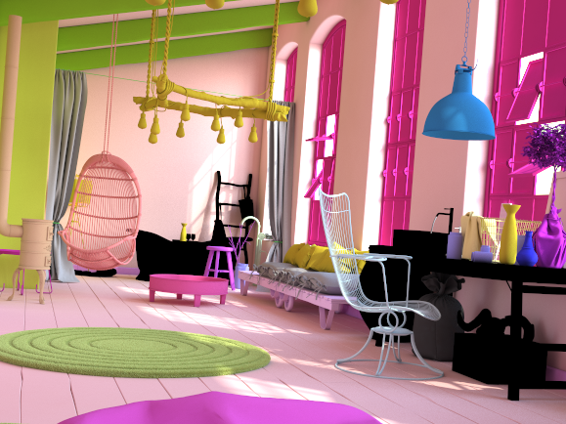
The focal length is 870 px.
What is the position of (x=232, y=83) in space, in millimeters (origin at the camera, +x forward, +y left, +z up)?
(14130, 813, 2074)

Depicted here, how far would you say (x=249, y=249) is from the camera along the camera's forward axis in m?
14.2

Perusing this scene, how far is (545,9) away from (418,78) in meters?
2.34

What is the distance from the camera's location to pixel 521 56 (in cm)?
705

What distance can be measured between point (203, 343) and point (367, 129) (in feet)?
13.6

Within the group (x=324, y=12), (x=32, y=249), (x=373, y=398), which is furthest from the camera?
(x=324, y=12)

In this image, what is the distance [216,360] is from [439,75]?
3808 millimetres

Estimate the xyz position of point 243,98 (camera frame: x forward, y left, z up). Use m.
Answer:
(9.43, 0.42, 1.23)

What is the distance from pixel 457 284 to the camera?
6.70m

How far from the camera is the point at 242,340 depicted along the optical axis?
7.01 meters

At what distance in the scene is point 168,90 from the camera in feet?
29.1

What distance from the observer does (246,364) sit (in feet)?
18.3

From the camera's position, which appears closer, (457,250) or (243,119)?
(457,250)

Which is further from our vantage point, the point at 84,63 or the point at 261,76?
the point at 261,76

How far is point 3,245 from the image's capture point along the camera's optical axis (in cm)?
1008

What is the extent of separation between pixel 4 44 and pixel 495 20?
564cm

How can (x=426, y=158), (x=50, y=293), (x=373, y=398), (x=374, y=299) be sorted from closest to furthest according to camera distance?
(x=373, y=398) → (x=374, y=299) → (x=426, y=158) → (x=50, y=293)

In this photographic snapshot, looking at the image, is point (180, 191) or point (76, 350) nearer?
point (76, 350)

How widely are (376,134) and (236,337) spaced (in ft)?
11.3

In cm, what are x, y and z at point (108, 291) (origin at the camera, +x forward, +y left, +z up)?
(1052, 208, -96)

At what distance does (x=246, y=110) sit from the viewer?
9700 mm

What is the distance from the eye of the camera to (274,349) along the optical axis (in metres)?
6.64

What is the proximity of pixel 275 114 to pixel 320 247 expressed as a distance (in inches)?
61.3
